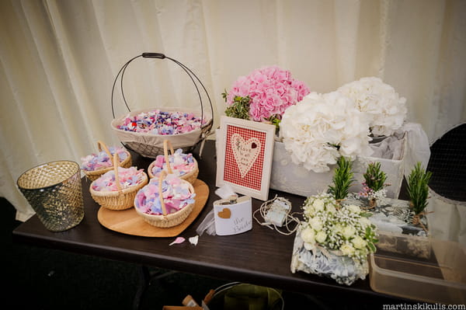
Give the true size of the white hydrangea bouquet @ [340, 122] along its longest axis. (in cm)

Approximately 31 cm

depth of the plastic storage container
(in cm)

Approximately 63 cm

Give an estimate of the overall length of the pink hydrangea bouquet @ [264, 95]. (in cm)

Approximately 23 cm

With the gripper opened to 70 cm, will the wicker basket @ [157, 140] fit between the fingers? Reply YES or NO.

YES

